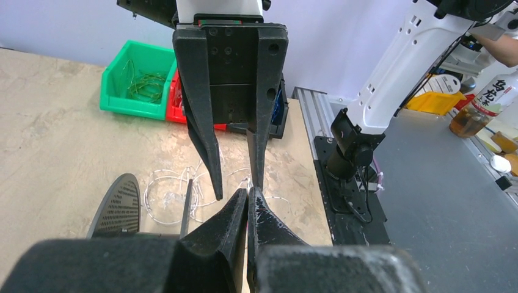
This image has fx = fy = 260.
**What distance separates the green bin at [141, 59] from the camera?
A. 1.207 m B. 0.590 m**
B. 0.590 m

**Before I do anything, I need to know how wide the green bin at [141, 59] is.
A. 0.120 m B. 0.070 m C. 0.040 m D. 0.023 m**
A. 0.120 m

